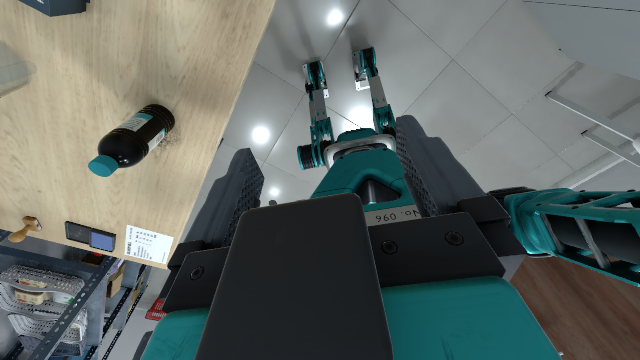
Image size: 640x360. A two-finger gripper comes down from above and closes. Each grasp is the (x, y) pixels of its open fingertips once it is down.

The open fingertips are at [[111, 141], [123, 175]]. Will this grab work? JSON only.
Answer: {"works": true}

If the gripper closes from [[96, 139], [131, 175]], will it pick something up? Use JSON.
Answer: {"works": true}

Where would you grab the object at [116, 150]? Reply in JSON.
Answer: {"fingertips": [[91, 143], [133, 170]]}

